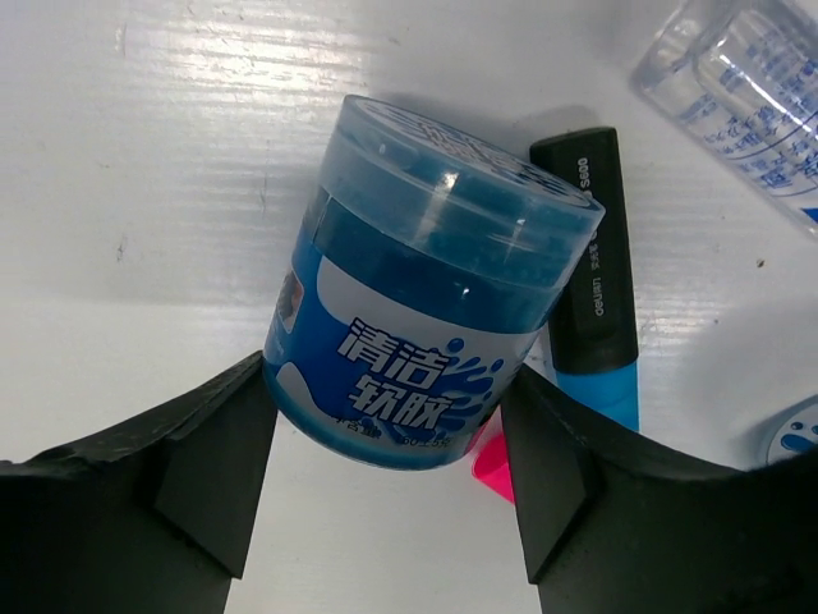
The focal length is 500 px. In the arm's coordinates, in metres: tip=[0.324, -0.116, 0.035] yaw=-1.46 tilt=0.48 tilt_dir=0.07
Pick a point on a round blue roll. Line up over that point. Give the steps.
Round blue roll: at (428, 307)
Where the gripper would land: (388, 367)
Error right in the image ≈ 0.009 m
Error up in the image ≈ 0.035 m
Image right, in the arm's axes = (cos(yaw), sin(yaw)) = (cos(-1.46), sin(-1.46)) = (0.111, -0.994)
Image up, in the arm's axes = (-sin(yaw), cos(yaw)) = (0.994, 0.111)
Move = error right × image right + error up × image up = 0.009 × (0.111, -0.994) + 0.035 × (0.994, 0.111) = (0.036, -0.005) m
Target = tip + move = (0.324, -0.116) + (0.036, -0.005) = (0.360, -0.121) m
Length of the move = √(0.036² + (-0.005)²) = 0.036 m
Lined up before the move (within 0.02 m)? 0.036 ≥ 0.02, so no
